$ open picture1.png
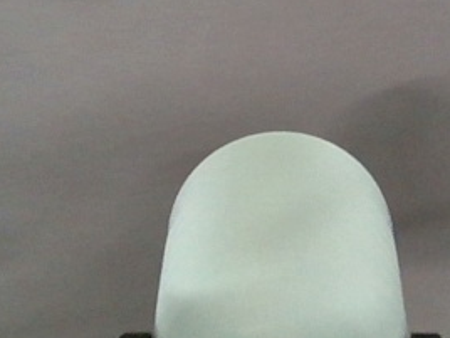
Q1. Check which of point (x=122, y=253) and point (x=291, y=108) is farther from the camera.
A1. Point (x=122, y=253)

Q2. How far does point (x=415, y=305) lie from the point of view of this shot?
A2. 28.6 cm

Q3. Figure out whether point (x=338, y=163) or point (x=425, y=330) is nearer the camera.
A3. Point (x=338, y=163)

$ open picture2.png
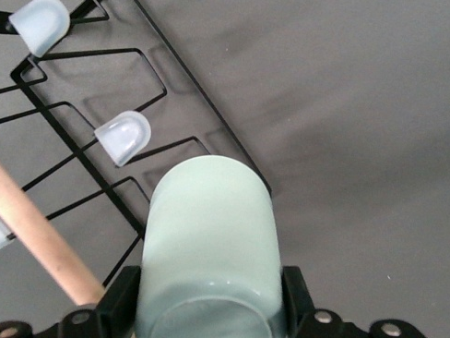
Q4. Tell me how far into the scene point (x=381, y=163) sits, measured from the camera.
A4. 31.6 cm

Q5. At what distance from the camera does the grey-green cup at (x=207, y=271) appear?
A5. 12.2 cm

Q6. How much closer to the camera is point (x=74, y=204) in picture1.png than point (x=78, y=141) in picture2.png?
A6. 4.4 cm

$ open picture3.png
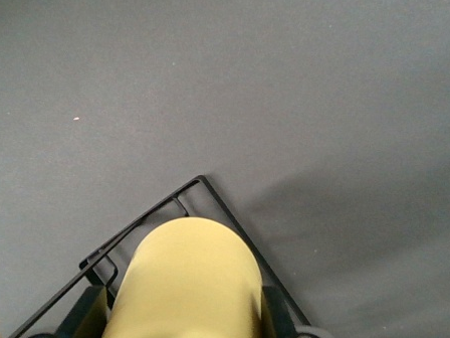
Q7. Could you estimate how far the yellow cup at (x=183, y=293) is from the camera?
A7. 13.8 cm

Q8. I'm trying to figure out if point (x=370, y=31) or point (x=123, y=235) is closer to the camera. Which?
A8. Point (x=370, y=31)

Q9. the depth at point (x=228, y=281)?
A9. 15.3 cm

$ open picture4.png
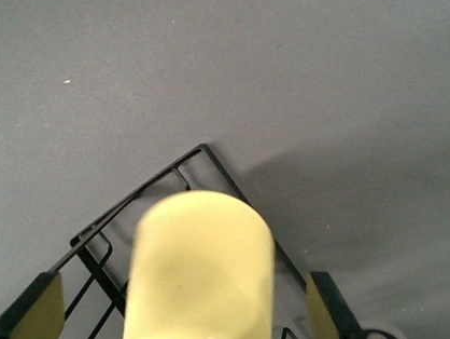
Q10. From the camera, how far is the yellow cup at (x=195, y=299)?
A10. 16.8 cm

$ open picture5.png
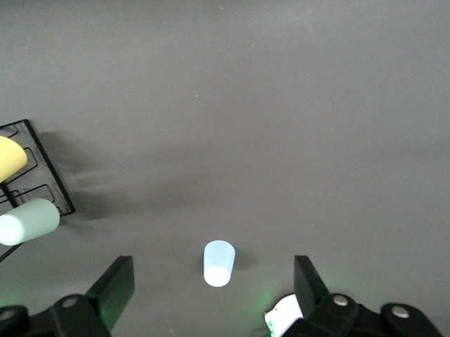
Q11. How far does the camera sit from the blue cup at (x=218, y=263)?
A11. 59.5 cm

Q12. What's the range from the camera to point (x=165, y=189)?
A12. 61.3 cm

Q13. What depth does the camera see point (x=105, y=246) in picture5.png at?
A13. 67.9 cm

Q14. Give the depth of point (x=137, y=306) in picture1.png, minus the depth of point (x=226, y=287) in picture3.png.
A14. 16.2 cm

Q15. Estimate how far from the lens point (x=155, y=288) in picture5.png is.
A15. 72.4 cm

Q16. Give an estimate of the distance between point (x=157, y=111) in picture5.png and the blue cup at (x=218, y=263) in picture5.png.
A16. 34.5 cm

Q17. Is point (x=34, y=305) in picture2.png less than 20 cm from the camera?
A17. No

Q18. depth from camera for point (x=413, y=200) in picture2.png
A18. 32.3 cm

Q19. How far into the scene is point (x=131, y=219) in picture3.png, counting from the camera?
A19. 31.5 cm

